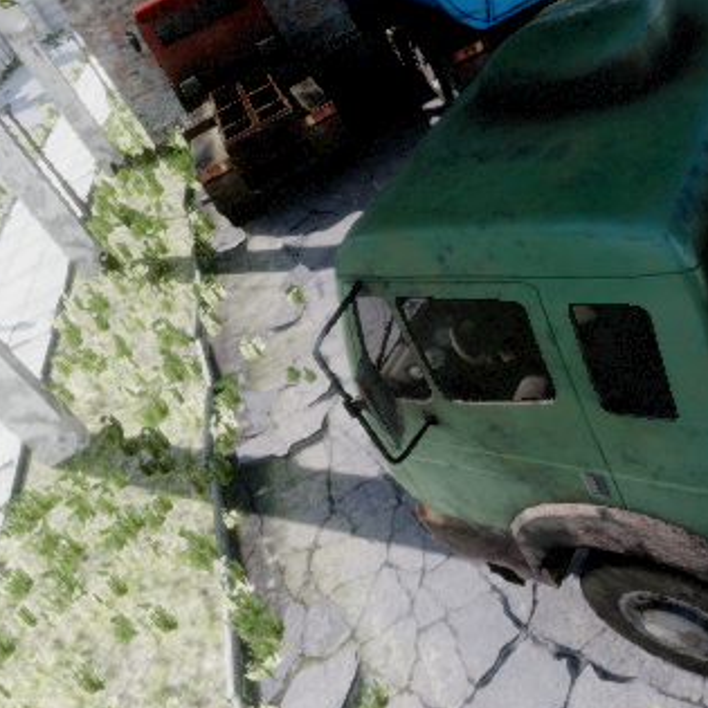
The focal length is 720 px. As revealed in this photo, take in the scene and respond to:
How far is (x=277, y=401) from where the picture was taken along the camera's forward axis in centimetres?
930

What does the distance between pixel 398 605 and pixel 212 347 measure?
583 cm

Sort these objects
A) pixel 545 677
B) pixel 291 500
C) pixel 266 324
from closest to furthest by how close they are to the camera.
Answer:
pixel 545 677 < pixel 291 500 < pixel 266 324

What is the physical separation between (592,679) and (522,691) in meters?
0.52

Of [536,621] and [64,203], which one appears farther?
[64,203]

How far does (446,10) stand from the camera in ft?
36.5

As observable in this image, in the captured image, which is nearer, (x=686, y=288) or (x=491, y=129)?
(x=686, y=288)

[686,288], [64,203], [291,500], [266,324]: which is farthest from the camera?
[64,203]

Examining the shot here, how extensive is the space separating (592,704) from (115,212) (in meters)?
16.1

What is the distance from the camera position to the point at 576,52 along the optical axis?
10.3 ft

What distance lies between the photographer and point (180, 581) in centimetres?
778

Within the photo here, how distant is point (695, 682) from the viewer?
15.6 ft

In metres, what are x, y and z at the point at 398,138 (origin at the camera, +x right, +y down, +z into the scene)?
(0.96, -4.35, 13.99)

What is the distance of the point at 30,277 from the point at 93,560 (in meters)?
10.7

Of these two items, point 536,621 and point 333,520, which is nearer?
point 536,621

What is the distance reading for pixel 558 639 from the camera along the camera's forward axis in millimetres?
5314

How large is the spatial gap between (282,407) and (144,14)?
12016mm

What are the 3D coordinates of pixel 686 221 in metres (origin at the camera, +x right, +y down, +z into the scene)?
(1.20, -0.48, 2.44)

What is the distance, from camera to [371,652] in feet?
20.1

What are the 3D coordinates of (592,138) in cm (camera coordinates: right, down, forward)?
(104, -94, 294)

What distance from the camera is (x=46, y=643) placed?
26.4ft

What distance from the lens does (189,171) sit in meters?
17.1

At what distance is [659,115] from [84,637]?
24.3 ft
